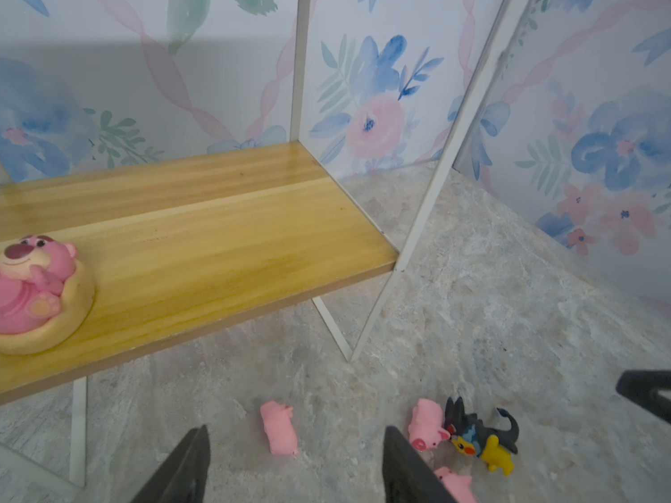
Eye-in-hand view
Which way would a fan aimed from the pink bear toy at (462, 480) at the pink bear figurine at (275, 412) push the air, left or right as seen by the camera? left
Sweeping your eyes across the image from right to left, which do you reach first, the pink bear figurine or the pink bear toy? the pink bear toy
